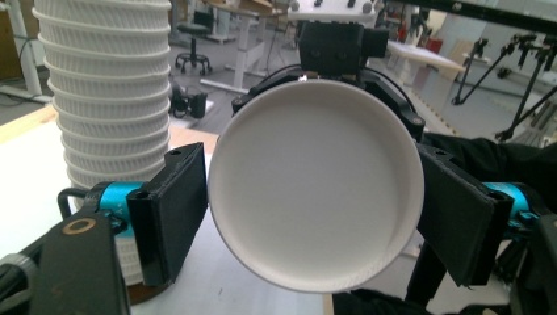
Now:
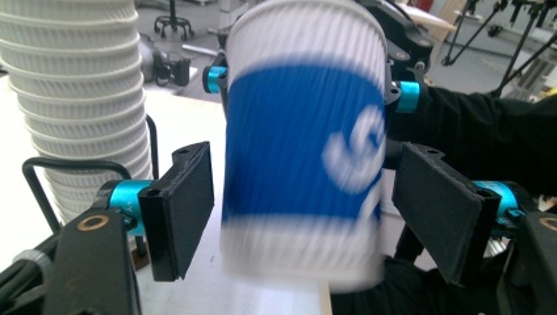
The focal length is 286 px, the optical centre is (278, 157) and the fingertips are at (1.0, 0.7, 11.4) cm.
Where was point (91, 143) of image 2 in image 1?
[116, 161]
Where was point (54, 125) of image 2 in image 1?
[87, 142]
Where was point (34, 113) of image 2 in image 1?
[71, 132]
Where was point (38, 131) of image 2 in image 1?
[72, 147]
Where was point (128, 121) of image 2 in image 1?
[152, 142]
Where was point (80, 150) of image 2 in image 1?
[106, 167]
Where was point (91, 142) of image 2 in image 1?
[116, 160]
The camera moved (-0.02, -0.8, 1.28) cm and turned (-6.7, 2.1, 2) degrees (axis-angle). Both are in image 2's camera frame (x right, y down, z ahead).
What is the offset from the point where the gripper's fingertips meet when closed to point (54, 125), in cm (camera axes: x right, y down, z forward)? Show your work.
In image 1: (87, 142)
Lens distortion: small
With the camera's turn undone = (87, 142) rotated by (6.7, -2.1, -2) degrees = (68, 114)
Parallax in x = 68 - 54 = 14 px
Pixels from centre = 68 - 278 = -210 px
Depth = (focal length * move right - pixels from centre * move ahead) / parallax = (286 * (-0.02) - (-210) * 1.28) / 14 = (-5.72 - (-268.8)) / 14 = 263.08 / 14 = 18.8 cm
Right of the camera: about -14.9 cm
Down from the camera: about -2.1 cm
Offset = (right, down, depth) - fingertips = (-14.9, -2.1, 18.8) - (1.0, 0.7, 11.4) = (-15.9, -2.8, 7.4) cm
Between the fingers? no
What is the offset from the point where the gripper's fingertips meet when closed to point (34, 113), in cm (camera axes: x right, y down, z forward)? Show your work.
In image 1: (71, 132)
Lens distortion: small
With the camera's turn undone = (71, 132) rotated by (6.7, -2.1, -2) degrees = (50, 104)
Parallax in x = 50 - 34 = 16 px
Pixels from centre = 50 - 278 = -228 px
Depth = (focal length * move right - pixels from centre * move ahead) / parallax = (286 * (-0.02) - (-228) * 1.28) / 16 = (-5.72 - (-291.84)) / 16 = 286.12 / 16 = 17.9 cm
Right of the camera = (x - centre x) * depth / focal length = (34 - 278) * 17.9 / 286 = -15.3 cm
Down from the camera = (y - centre y) * depth / focal length = (113 - 157) * 17.9 / 286 = -2.8 cm
Offset = (right, down, depth) - fingertips = (-15.3, -2.8, 17.9) - (1.0, 0.7, 11.4) = (-16.3, -3.5, 6.5) cm
Between the fingers? no
